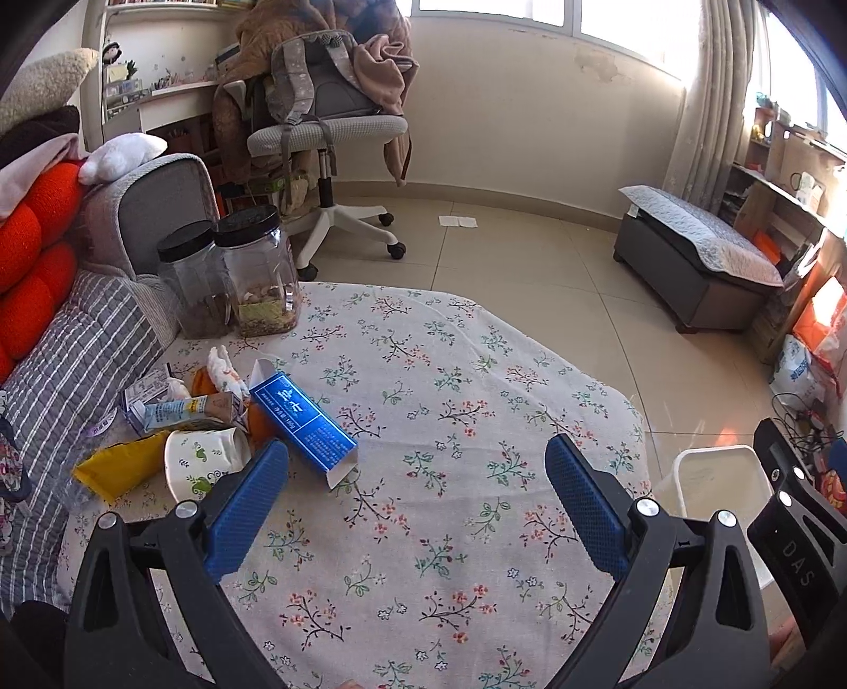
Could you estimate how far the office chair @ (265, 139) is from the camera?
around 66.6 cm
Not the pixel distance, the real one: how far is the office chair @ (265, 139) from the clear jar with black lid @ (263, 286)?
around 58.9 cm
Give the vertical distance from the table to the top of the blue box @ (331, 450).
around 6.9 cm
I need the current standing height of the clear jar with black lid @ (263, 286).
around 16.2 cm
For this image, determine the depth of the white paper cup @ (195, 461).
around 23.2 cm
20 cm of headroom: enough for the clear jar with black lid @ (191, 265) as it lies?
yes
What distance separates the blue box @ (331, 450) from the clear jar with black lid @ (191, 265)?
around 31.6 cm
